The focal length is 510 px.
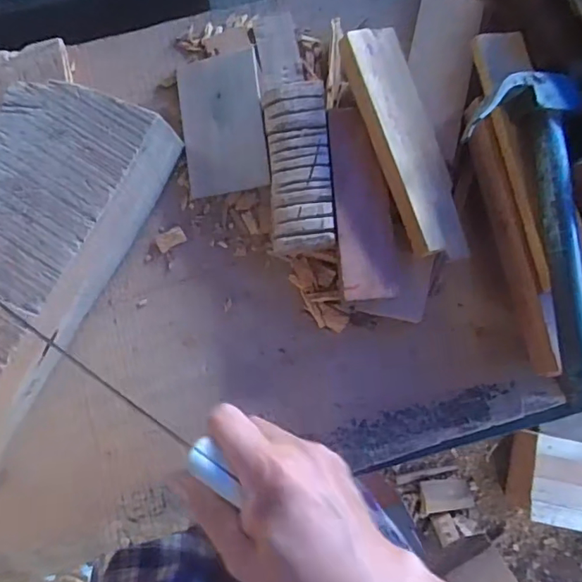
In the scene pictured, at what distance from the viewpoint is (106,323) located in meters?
0.414

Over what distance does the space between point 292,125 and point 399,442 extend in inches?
10.29

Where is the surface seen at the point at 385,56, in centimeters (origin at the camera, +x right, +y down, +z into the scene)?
(7.5, -18.6, 40.1)

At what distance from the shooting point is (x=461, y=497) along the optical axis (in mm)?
1031

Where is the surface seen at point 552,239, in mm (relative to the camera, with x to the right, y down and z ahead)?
(181, -36, 355)

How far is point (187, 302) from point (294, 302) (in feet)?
0.288

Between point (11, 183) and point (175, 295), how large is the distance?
5.63 inches

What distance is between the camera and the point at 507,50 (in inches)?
15.58

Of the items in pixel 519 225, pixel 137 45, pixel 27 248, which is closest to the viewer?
pixel 27 248

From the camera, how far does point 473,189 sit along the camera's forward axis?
1.372 feet

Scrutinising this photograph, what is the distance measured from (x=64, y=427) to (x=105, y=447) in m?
0.035

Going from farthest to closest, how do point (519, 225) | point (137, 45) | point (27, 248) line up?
point (137, 45), point (519, 225), point (27, 248)

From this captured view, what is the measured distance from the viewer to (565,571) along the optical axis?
101.6 cm

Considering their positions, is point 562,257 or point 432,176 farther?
point 432,176

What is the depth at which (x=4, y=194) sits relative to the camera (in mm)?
342

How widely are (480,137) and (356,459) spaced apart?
27.2 cm

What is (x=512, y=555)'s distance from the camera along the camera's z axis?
1022 millimetres

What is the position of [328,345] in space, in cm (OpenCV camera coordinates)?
(3.0, 4.4, 41.0)

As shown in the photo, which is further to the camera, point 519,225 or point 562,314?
point 519,225

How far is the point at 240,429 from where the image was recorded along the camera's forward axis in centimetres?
26.5

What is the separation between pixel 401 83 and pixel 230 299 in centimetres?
22.1

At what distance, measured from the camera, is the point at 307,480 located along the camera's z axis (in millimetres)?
258

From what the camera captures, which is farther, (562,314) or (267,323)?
(267,323)
